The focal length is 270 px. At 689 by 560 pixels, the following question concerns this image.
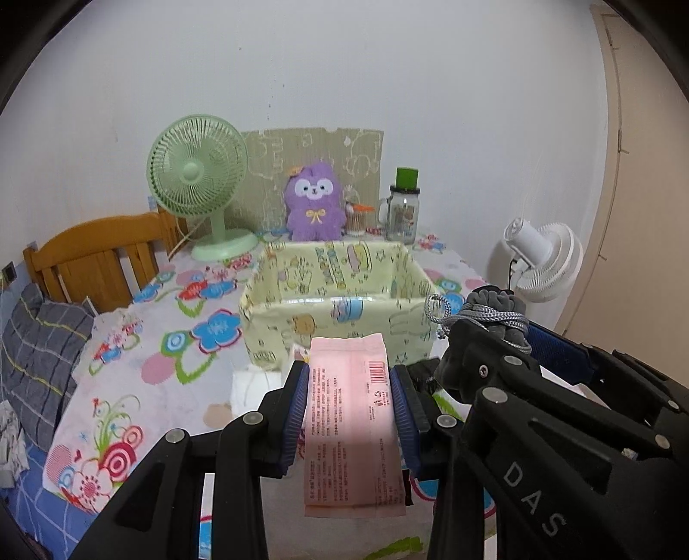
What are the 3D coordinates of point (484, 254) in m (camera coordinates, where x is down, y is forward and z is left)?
(-0.166, 0.845, -0.488)

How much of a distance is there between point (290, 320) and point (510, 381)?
0.642 ft

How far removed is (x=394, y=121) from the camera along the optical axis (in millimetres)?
584

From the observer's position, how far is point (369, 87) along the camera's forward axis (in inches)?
20.54

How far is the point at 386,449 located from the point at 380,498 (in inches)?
0.80

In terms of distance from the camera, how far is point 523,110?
558 millimetres

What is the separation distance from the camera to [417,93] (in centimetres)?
53.8

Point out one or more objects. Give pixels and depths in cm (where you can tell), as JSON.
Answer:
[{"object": "pale yellow fabric box", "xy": [301, 314], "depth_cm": 23.1}, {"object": "pink soft packet", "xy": [353, 426], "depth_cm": 9.7}, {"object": "green desk fan", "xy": [202, 185], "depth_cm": 41.1}, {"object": "pouch", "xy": [495, 308], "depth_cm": 11.6}, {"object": "wooden headboard", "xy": [99, 258]}, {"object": "purple plush toy", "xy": [314, 206], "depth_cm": 57.2}]

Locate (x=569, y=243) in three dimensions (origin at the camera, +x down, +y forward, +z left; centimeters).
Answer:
(-17.2, 57.1, -66.4)

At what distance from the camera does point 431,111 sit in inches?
22.48

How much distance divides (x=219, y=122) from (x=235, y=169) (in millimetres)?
103

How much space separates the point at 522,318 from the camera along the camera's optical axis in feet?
0.366

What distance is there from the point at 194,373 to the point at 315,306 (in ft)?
0.605

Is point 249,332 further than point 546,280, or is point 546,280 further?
point 546,280

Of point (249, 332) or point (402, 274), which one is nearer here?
point (249, 332)

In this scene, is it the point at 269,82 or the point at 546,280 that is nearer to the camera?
the point at 269,82

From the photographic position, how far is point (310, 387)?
0.112m

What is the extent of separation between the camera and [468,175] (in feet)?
2.247
